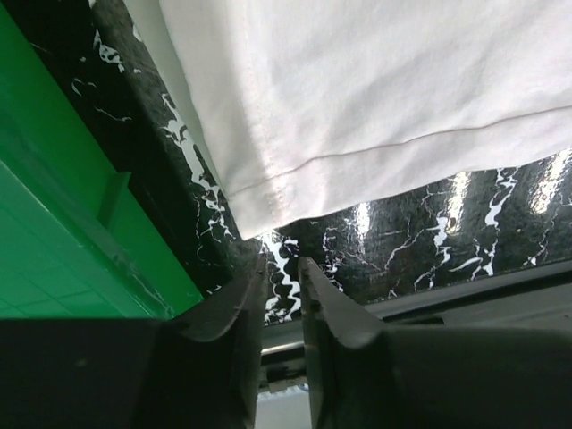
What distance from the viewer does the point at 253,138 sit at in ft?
0.483

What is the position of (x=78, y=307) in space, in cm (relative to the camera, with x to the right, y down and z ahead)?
(-13.3, 5.7, 21.9)

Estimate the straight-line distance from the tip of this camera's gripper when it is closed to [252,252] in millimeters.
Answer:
64

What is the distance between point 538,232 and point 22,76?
29.1 centimetres

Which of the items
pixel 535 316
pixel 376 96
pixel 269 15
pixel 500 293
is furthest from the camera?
pixel 535 316

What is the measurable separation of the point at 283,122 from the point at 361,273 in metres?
0.137

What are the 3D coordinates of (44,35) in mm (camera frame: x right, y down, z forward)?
(-81, -61, 114)

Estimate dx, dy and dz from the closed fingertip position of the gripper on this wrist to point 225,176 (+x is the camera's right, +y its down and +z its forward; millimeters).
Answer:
(-26, -38, 7)

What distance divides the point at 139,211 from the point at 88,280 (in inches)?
2.40

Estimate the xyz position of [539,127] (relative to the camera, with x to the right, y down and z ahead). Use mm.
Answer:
(118, -43, 162)

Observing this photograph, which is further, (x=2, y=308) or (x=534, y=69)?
(x=2, y=308)

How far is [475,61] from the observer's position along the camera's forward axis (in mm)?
137

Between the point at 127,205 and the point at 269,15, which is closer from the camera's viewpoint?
the point at 269,15

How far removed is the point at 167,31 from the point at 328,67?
5.8cm

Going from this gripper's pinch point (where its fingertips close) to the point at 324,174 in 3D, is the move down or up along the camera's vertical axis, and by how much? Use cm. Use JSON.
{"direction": "up", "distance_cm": 4.0}

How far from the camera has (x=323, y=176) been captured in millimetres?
168

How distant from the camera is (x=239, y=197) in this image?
164 mm

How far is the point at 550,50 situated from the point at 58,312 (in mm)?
294

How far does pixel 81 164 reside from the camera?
0.122 meters

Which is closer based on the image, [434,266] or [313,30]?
[313,30]

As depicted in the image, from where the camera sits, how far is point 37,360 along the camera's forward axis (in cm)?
3.2

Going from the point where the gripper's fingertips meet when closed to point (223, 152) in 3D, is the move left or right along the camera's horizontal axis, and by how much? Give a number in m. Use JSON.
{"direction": "left", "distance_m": 0.025}

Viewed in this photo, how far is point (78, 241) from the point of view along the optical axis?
98 millimetres

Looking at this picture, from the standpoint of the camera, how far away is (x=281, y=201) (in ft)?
0.560

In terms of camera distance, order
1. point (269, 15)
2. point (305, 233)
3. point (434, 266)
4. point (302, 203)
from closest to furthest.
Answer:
point (269, 15) < point (302, 203) < point (305, 233) < point (434, 266)

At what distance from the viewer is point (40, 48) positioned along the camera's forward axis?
11.7 cm

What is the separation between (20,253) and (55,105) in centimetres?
10.4
